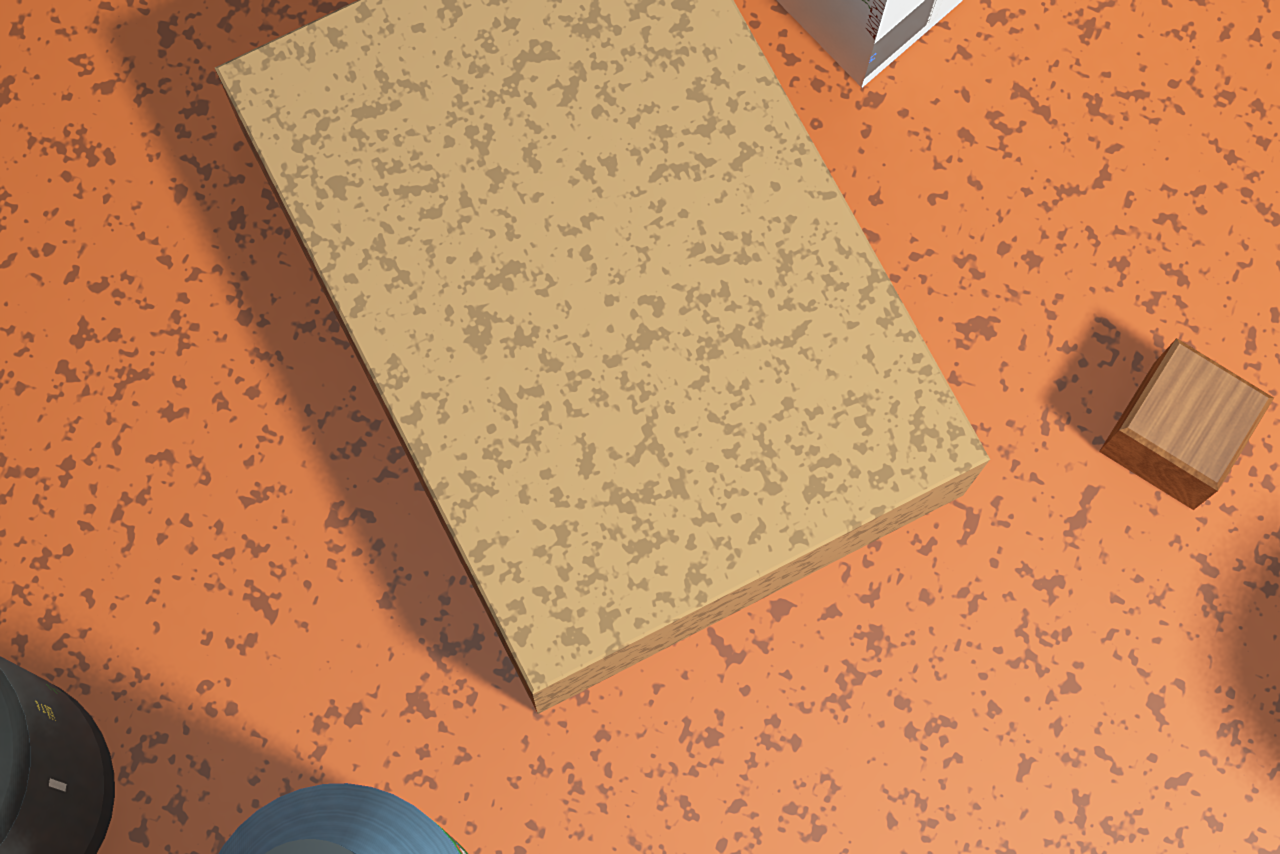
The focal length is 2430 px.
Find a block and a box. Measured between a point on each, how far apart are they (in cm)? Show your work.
Block: pixel (1186, 424), depth ≈ 64.1 cm
Box: pixel (602, 309), depth ≈ 62.5 cm
Difference in the image plane ≈ 15.7 cm
Depth difference = 64.1 - 62.5 = 1.6 cm
Distance = sqrt(difference in the image plane^2 + depth difference^2) = sqrt(15.7^2 + 1.6^2) = 15.8 cm
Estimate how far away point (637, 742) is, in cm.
65.0
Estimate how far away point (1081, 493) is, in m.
0.67
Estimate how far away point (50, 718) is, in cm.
58.2
